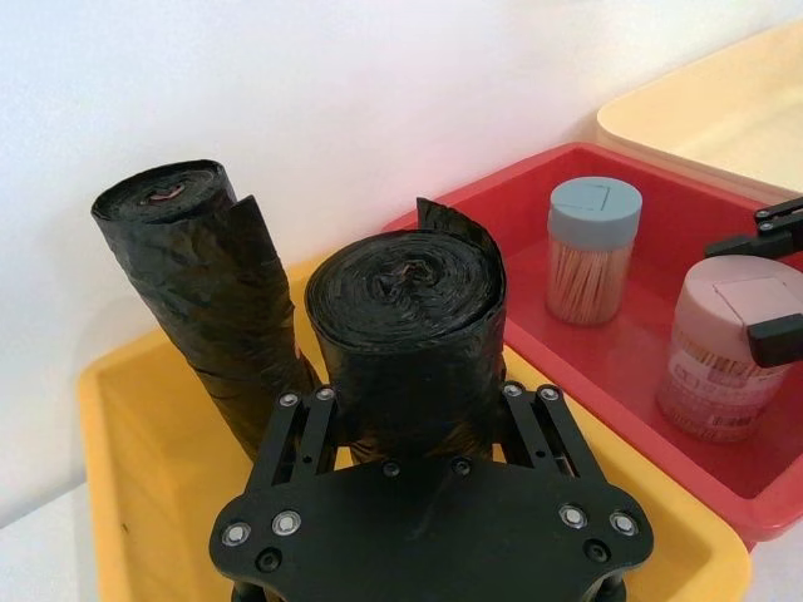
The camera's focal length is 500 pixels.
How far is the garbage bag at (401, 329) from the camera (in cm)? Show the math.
Actual span ≈ 4.6 cm
Edge pixels: (316, 333), (503, 326)
Span in the image = sqrt((503 - 316)^2 + (333 - 326)^2) = 187 px
Distance from the camera = focal length * actual span / span in the image = 500 * 4.6 / 187 = 12.3 cm
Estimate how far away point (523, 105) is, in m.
0.357
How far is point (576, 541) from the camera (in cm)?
9.8
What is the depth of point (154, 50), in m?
0.210
